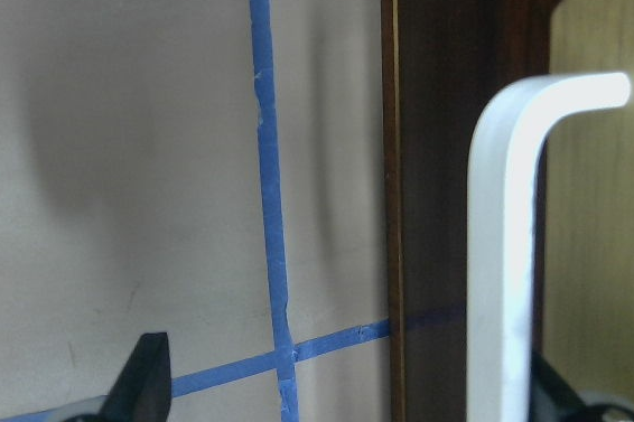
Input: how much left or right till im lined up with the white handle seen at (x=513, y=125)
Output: Right 4 cm.
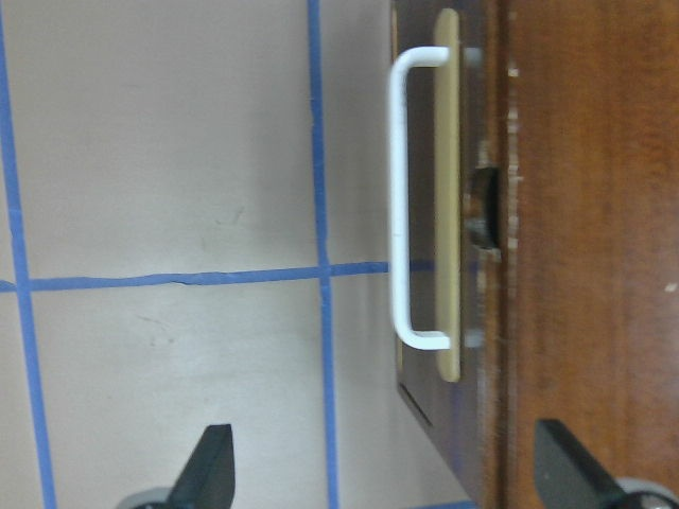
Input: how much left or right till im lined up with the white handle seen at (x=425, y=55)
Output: Right 3 cm.
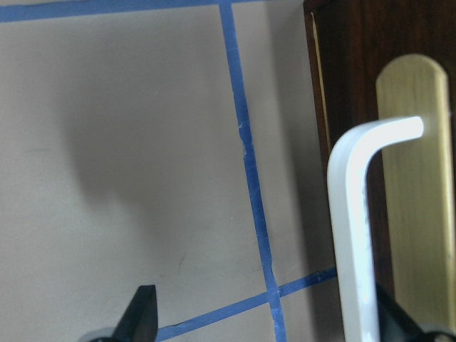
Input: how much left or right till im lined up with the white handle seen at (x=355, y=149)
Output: Right 4 cm.
